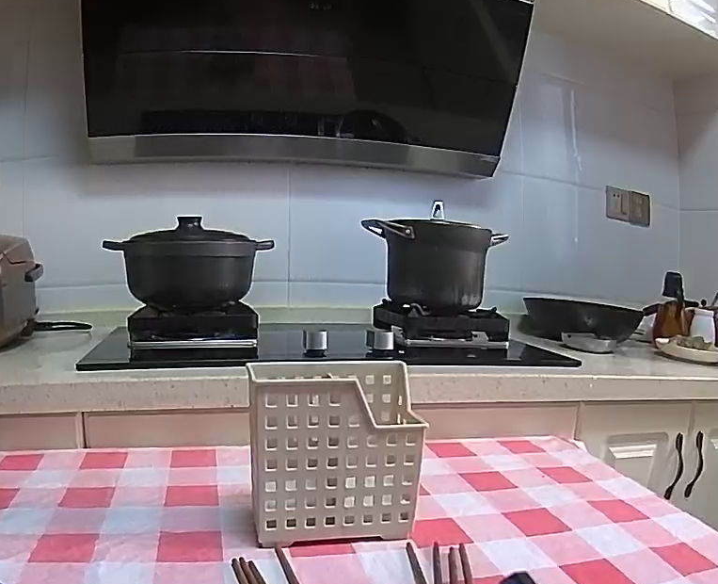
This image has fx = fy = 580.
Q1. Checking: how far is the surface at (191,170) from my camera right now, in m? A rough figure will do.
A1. Approximately 1.26 meters

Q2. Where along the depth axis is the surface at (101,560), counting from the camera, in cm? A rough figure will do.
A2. Approximately 40 centimeters

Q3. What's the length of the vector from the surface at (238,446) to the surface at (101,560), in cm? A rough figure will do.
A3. Approximately 33 centimeters

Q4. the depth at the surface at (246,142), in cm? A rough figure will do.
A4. Approximately 118 centimeters

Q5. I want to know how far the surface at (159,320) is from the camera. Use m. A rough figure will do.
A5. Approximately 0.90 meters

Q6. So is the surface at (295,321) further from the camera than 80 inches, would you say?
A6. No

